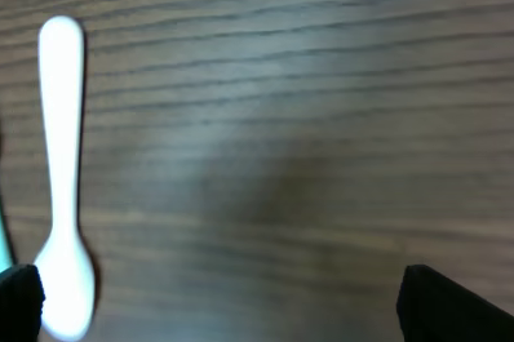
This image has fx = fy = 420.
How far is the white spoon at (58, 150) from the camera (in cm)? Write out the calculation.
Physical size ≈ 16.3 cm
Opposite edges: (53, 17), (67, 341)
Size in the image = √((67 − 53)² + (341 − 17)²) = 324 px
Distance from the camera = focal length × physical size / size in the image = 420 × 16.3 / 324 = 21.1 cm
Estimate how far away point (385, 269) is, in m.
0.192
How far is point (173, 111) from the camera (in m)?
0.201
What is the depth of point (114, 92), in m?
0.204
